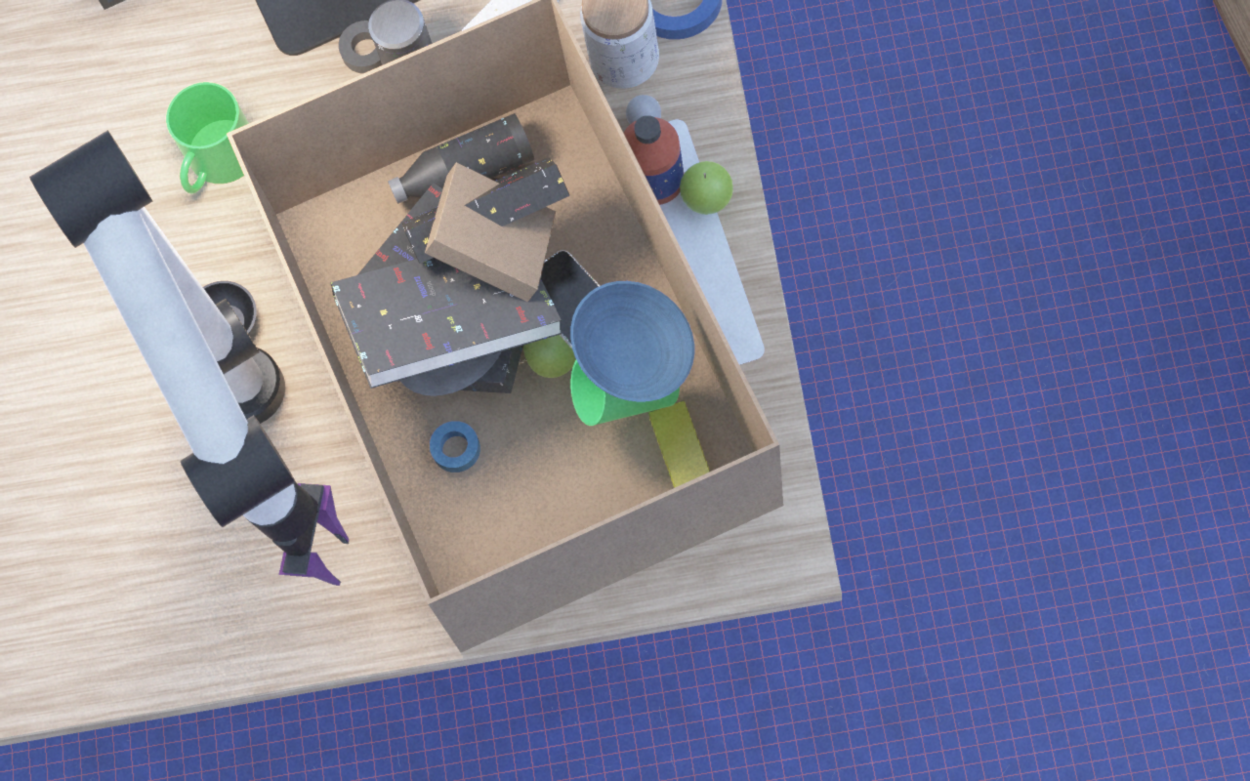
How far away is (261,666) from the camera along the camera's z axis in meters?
2.542

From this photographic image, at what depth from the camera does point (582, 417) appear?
2526mm

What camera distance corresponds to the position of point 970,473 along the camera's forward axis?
3.404 meters

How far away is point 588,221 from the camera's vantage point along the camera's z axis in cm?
269.0

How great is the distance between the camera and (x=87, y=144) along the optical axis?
1890mm

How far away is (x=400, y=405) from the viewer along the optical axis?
2.631 metres

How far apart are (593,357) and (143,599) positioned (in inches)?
23.44

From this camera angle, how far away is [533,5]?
2553mm

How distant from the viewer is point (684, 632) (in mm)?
3359

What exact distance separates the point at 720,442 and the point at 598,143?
0.410 m

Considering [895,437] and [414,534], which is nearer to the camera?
[414,534]

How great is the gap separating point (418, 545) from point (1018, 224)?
135.9 cm

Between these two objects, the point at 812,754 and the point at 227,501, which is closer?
the point at 227,501

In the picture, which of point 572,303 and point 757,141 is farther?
point 757,141

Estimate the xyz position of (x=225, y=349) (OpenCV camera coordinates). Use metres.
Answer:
(-0.437, -0.045, 2.461)

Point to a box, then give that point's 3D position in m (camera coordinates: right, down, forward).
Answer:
(487,240), at (-0.152, -0.167, 2.503)

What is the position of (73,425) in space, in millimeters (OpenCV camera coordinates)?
(-651, 41, 2661)

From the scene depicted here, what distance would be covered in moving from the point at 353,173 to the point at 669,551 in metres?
0.614
